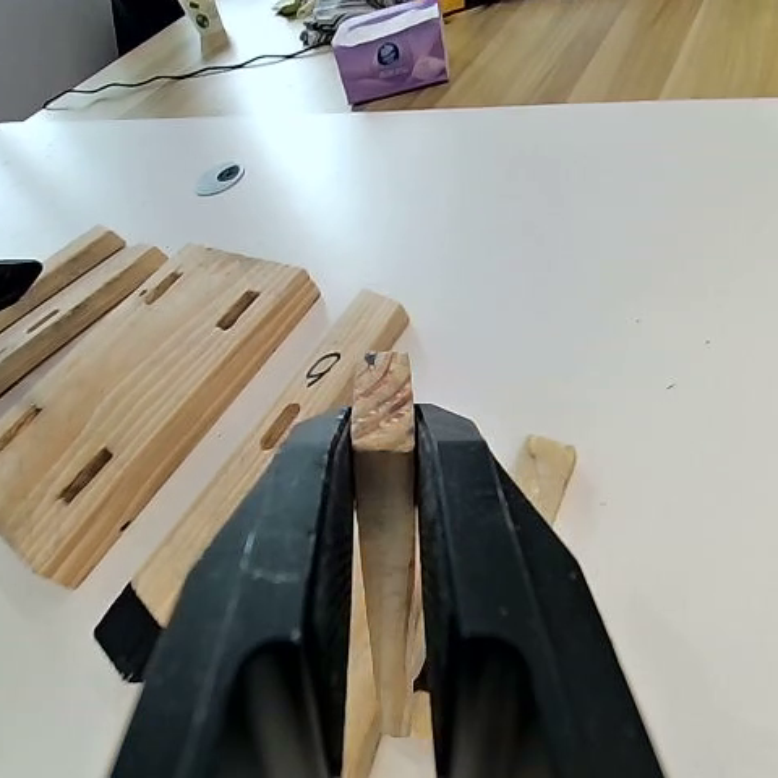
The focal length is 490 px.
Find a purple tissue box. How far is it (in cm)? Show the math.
Position in the image: (389, 49)
Opposite edges: (338, 64), (443, 37)
Size in the image = sqrt((443 - 338)**2 + (64 - 37)**2) = 108 px
True size ~ 11.6 cm
Distance from the camera = focal length * true size / size in the image = 490 * 11.6 / 108 = 52.6 cm
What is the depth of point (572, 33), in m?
0.538
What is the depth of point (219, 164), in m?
0.556
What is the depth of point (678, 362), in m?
0.249
